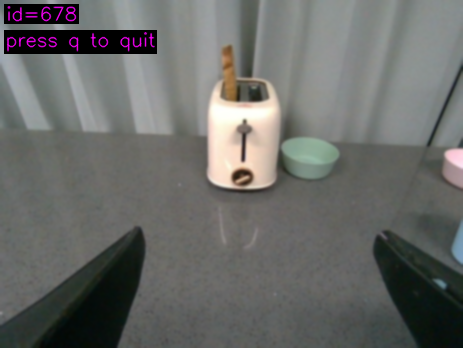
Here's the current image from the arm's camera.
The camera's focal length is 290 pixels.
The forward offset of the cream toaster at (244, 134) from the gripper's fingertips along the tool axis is 362 millimetres.
